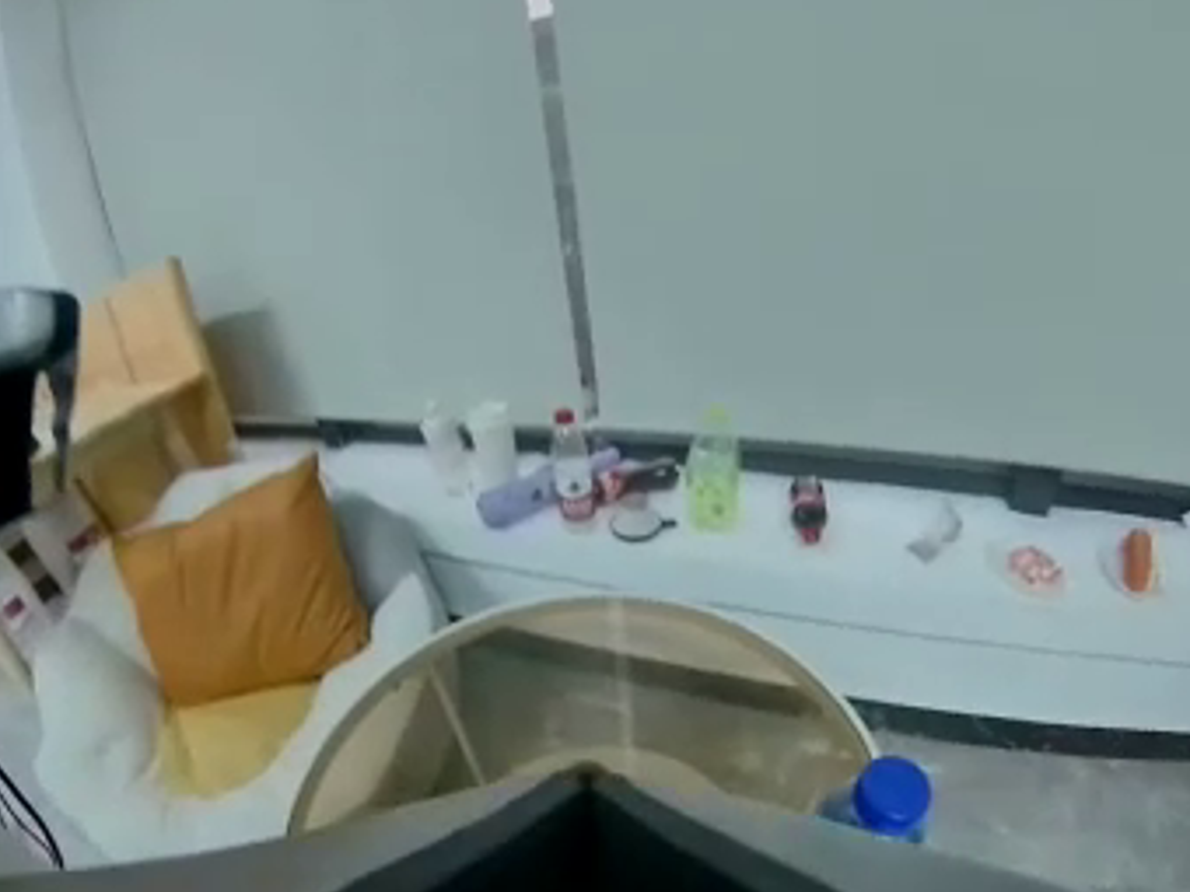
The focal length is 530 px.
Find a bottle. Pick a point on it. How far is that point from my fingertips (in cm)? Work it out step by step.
Where the fingertips would meet: pixel (559, 763), depth ~ 10.7 cm
Bottle: pixel (712, 470), depth ~ 84.4 cm
Ahead = object depth - fingertip depth = 84.4 - 10.7 = 73.7 cm
Right of the fingertips ~ 20.1 cm
Down from the fingertips ~ -12.4 cm
Straight-line distance = sqrt(ahead**2 + right**2 + down**2) = sqrt(73.7**2 + 20.1**2 + (-12.4)**2) = 77.4 cm
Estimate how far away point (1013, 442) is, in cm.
75.2
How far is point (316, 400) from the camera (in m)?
1.311
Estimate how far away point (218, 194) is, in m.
1.053
